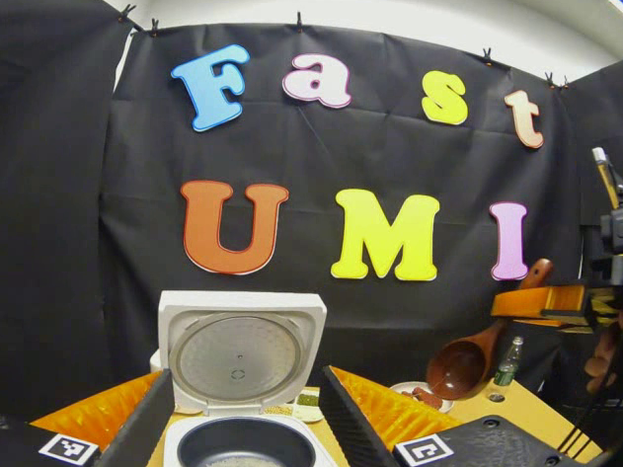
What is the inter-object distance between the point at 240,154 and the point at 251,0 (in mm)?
854

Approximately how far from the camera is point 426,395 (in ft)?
2.364

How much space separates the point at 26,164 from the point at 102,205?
31.1 centimetres

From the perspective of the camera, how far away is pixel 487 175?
95.0cm

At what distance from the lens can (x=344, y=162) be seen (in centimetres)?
94.2

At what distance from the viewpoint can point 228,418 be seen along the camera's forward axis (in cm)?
40.3

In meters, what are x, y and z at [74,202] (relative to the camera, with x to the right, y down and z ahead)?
(-0.668, -0.103, 0.709)

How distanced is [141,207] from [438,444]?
0.982 meters

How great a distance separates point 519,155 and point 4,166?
62.44 inches

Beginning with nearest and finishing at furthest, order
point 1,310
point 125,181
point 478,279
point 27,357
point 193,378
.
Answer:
point 193,378
point 1,310
point 27,357
point 125,181
point 478,279

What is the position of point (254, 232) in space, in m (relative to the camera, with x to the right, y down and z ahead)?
(-0.166, -0.003, 0.909)

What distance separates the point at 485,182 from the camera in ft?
3.120

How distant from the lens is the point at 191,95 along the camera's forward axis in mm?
898

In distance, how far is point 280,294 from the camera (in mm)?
438

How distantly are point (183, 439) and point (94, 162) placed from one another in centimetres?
88.3

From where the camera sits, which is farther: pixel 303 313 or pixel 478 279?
pixel 478 279

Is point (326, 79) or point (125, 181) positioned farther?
point (326, 79)

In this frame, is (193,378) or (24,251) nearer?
(193,378)

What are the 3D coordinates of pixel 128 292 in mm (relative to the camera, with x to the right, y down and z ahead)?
(-568, 216, 856)

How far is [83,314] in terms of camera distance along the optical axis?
2.391 ft

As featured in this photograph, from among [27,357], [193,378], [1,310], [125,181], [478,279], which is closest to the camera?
[193,378]

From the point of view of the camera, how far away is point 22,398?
1.490ft

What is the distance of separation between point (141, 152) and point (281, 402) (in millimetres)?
886
